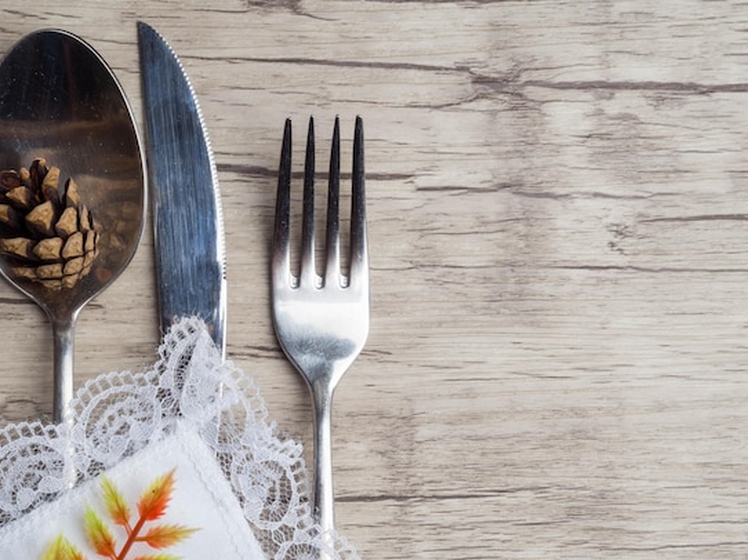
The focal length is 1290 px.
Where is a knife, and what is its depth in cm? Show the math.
Pixel: (181, 193)
Endpoints: (148, 25), (222, 353)
Apparent size = √((222 - 148)² + (353 - 25)²) = 336 px
Real size ≈ 8.7 cm
Depth = focal length · real size / apparent size = 1290 · 8.7 / 336 = 33.4 cm
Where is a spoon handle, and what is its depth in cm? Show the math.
Pixel: (64, 381)
Endpoints: (62, 319), (68, 487)
Apparent size = √((68 - 62)² + (487 - 319)²) = 168 px
Real size ≈ 4.2 cm
Depth = focal length · real size / apparent size = 1290 · 4.2 / 168 = 32.2 cm
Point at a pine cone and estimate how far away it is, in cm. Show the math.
Pixel: (43, 226)
Endpoints: (13, 170), (75, 284)
Apparent size = √((75 - 13)² + (284 - 170)²) = 130 px
Real size ≈ 3.2 cm
Depth = focal length · real size / apparent size = 1290 · 3.2 / 130 = 31.8 cm
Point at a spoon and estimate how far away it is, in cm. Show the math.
Pixel: (79, 149)
Endpoints: (51, 31), (71, 425)
Apparent size = √((71 - 51)² + (425 - 31)²) = 395 px
Real size ≈ 10.1 cm
Depth = focal length · real size / apparent size = 1290 · 10.1 / 395 = 33.0 cm
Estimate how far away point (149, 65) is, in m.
0.337
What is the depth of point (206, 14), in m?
0.341
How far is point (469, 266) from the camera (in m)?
0.341
